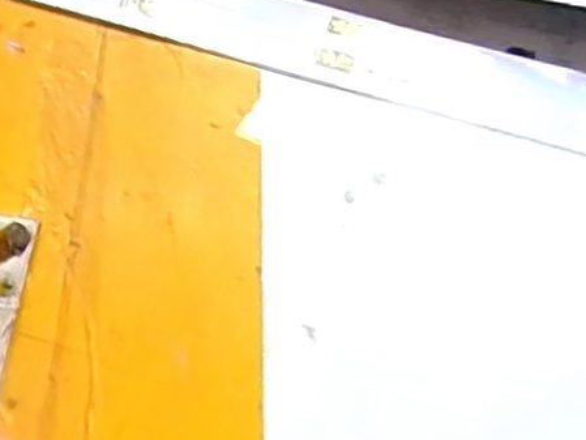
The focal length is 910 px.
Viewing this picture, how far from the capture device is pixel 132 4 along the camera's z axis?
0.289 metres

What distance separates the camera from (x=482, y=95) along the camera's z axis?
0.291m

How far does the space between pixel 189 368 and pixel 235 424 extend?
17 mm

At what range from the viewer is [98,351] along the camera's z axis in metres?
0.226

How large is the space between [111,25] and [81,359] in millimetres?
116

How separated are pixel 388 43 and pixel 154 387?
0.448ft

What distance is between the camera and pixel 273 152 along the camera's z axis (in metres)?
0.270

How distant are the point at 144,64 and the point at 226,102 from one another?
29 millimetres

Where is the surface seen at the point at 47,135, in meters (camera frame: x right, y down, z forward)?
(-0.071, -0.024, 0.258)

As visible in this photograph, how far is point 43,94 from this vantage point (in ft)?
0.874

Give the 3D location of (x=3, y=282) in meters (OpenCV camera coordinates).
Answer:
(-0.072, 0.016, 0.223)

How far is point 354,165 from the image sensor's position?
26.9cm

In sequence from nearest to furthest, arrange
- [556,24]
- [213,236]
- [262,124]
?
1. [213,236]
2. [262,124]
3. [556,24]

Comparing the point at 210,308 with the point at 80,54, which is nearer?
the point at 210,308

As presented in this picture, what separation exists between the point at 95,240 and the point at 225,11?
9.5 centimetres

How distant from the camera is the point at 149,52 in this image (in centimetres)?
28.3

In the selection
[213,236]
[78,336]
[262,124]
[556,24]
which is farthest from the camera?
[556,24]

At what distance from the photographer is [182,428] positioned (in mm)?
220

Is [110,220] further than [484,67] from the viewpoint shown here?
No

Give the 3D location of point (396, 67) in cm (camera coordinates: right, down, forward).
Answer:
(3.0, -4.8, 29.4)

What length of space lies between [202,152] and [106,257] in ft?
0.148

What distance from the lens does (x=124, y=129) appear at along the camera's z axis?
264 mm

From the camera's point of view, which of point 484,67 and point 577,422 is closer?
point 577,422
